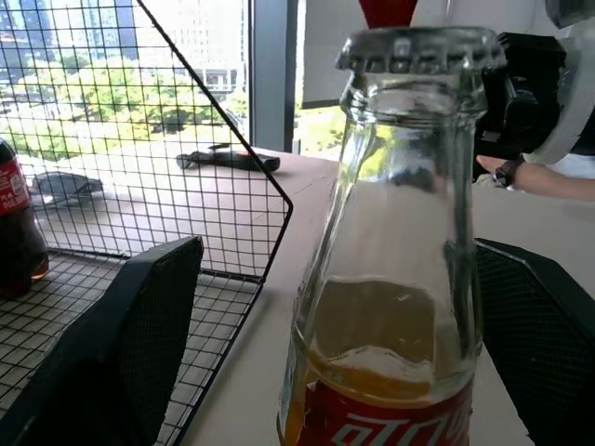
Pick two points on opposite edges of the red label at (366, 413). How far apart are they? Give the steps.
Physical span ≈ 4.0 cm
Endpoints: (304, 413), (470, 413)
Span in the image = 470 − 304 = 166 px
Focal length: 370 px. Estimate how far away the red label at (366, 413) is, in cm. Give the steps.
Depth = focal length × physical span ÷ span in the image = 370 × 4.0 ÷ 166 = 8.9 cm
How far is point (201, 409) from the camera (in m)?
0.20
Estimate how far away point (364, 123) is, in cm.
8.0
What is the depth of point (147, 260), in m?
0.07
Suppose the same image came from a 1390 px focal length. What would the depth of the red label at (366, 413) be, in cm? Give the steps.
Depth = focal length × physical span ÷ span in the image = 1390 × 4.0 ÷ 166 = 33.5 cm
